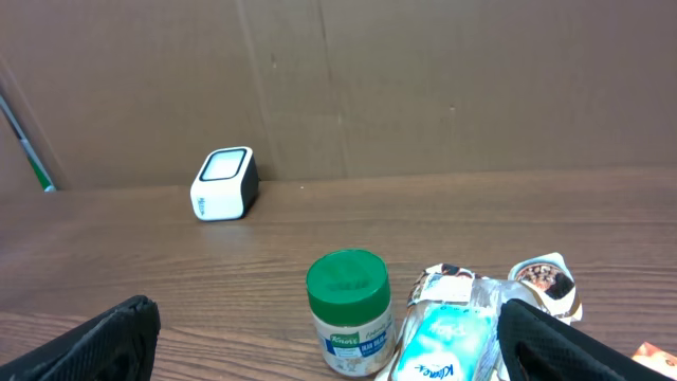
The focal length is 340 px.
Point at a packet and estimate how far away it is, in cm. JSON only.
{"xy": [447, 349], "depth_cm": 21.7}
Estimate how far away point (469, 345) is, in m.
0.215
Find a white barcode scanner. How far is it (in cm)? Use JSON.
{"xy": [224, 189], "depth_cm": 55.5}
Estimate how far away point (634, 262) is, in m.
0.344
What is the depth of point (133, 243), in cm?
54.9
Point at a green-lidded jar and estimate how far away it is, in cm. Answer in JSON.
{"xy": [346, 279], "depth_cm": 26.4}
